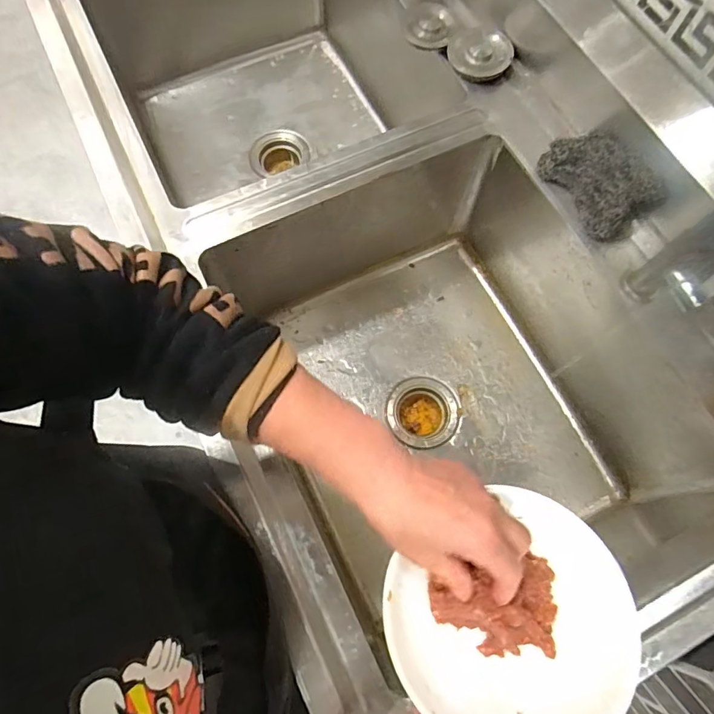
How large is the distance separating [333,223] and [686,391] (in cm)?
45.8

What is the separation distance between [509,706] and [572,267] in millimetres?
477

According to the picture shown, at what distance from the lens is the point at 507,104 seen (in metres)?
0.64

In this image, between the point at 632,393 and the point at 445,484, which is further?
the point at 632,393

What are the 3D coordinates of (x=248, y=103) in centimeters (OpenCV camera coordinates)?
(-20.6, -48.4, 92.6)

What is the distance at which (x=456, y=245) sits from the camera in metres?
0.83

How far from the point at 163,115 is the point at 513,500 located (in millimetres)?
926

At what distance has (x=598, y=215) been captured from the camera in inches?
21.76

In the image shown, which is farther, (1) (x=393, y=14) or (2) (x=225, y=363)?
(1) (x=393, y=14)

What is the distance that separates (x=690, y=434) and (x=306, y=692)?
1.565ft

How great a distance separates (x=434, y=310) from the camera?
80.9 centimetres

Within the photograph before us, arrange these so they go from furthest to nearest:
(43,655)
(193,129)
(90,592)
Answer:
(193,129) → (90,592) → (43,655)

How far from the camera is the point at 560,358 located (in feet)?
2.38

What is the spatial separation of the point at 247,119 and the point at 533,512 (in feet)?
2.81

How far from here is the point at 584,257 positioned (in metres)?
0.58

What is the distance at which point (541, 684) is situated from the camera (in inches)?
13.63

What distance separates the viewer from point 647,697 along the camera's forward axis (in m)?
0.65

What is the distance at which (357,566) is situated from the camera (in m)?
0.67

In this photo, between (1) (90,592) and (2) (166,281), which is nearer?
(1) (90,592)

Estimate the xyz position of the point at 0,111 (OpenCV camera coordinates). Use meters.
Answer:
(-1.135, -0.784, 1.548)

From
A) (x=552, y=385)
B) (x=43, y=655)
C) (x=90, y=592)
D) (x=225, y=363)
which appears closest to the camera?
(x=43, y=655)

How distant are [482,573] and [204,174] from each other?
32.13 inches

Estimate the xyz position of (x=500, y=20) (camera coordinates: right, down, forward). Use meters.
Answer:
(0.200, -0.467, 0.675)
